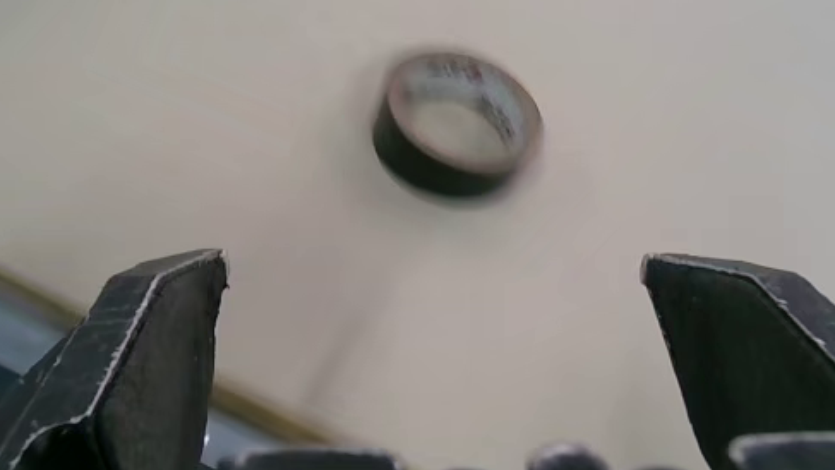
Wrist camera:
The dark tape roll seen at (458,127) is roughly 5.2 cm across.
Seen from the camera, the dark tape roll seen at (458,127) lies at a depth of 22.7 cm.
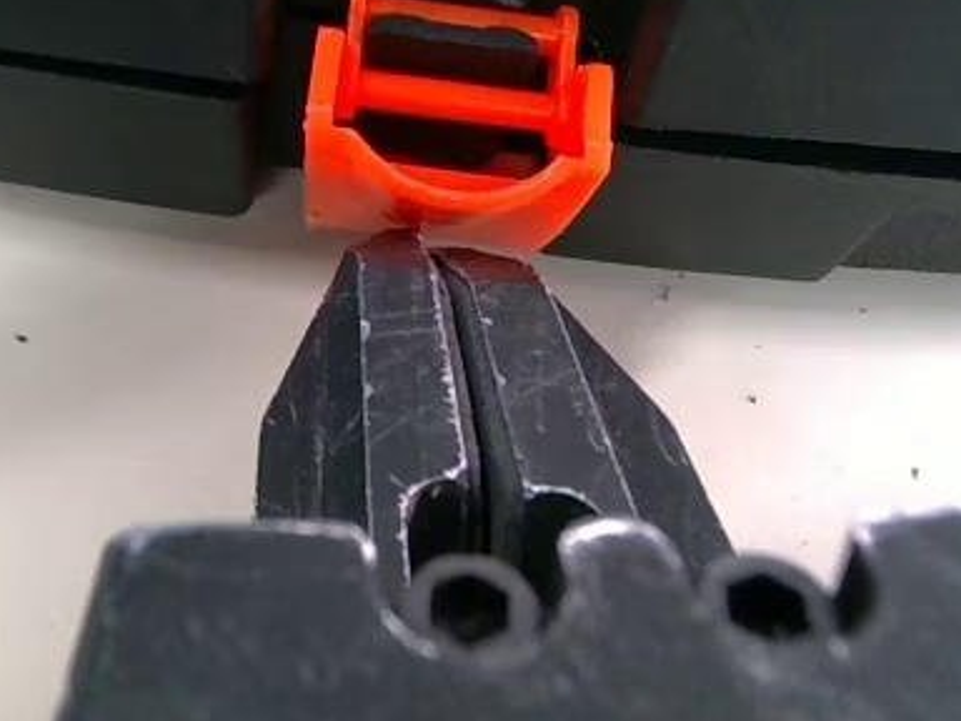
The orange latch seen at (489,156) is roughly 2.7 cm across.
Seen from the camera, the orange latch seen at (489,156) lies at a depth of 9.2 cm.
